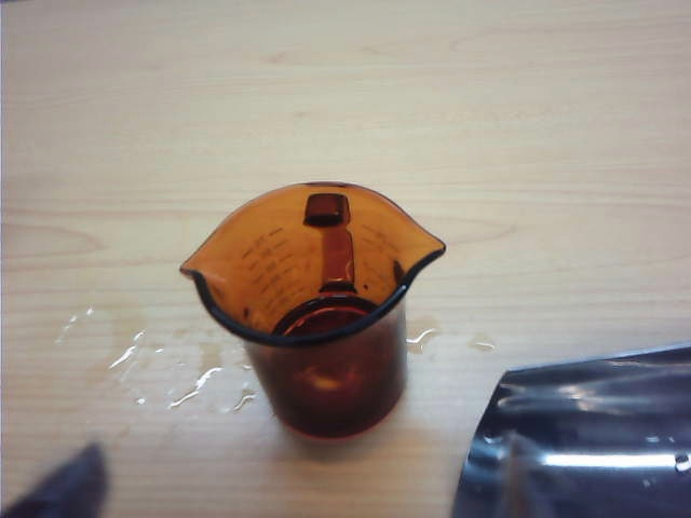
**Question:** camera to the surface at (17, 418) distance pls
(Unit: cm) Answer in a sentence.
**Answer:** The surface at (17, 418) has a depth from the camera of 17.4 cm.

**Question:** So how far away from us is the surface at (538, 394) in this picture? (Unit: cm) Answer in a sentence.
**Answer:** In camera coordinates, the surface at (538, 394) has a depth of 15.3 cm.

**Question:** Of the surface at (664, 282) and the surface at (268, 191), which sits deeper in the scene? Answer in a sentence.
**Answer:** In terms of distance to the camera, between the surface at (664, 282) and the surface at (268, 191) the larger belongs to the surface at (268, 191).

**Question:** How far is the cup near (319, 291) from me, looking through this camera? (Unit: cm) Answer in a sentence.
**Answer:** The cup near (319, 291) has a depth from the camera of 17.5 cm.

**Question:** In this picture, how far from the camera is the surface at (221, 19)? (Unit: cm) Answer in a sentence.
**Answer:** The distance between the lens and the surface at (221, 19) is 42.4 cm.

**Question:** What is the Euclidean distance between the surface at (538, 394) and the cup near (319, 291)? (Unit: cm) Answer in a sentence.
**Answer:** A straight line from the surface at (538, 394) to the cup near (319, 291) would be 7.9 cm long.

